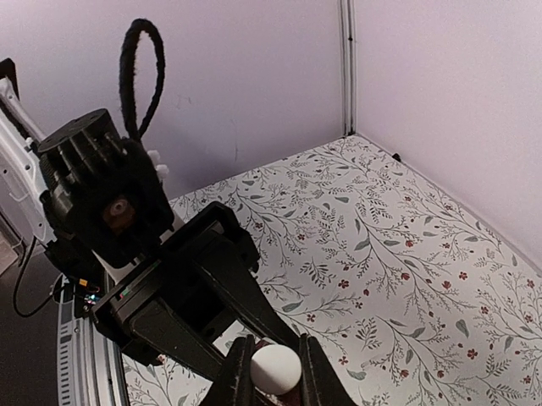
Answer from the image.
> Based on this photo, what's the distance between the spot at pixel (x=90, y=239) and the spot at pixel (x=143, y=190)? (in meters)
The actual distance between the spot at pixel (x=90, y=239) and the spot at pixel (x=143, y=190) is close to 0.026 meters.
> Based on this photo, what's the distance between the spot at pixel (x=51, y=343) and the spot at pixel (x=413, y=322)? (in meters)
The actual distance between the spot at pixel (x=51, y=343) and the spot at pixel (x=413, y=322) is close to 0.629 meters.
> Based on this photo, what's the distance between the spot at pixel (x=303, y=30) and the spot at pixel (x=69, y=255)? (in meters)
The actual distance between the spot at pixel (x=303, y=30) and the spot at pixel (x=69, y=255) is close to 0.712 meters.
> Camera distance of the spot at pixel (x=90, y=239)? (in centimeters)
The distance between the lens and the spot at pixel (x=90, y=239) is 8.4 centimeters.
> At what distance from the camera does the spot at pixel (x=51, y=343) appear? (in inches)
The distance between the lens and the spot at pixel (x=51, y=343) is 15.1 inches.
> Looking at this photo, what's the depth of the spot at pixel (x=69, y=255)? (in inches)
The camera is separated from the spot at pixel (x=69, y=255) by 16.0 inches.
